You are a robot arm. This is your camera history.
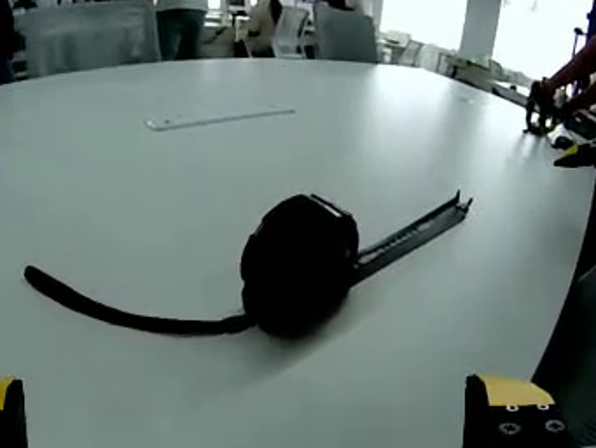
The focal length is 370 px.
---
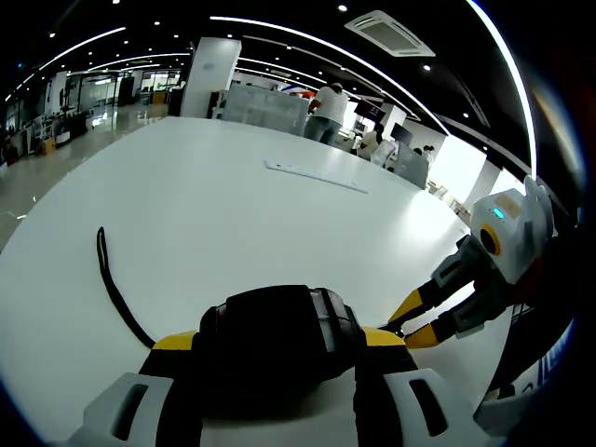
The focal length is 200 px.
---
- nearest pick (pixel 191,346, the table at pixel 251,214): pixel 191,346
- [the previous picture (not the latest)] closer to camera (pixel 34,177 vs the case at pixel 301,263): the case at pixel 301,263
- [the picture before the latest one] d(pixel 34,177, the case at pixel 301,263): 14.0 inches
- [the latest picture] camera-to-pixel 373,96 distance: 194.9 inches
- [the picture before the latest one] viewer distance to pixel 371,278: 12.5 inches
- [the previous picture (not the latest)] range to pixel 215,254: 12.3 inches
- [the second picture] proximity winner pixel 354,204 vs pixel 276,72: pixel 354,204
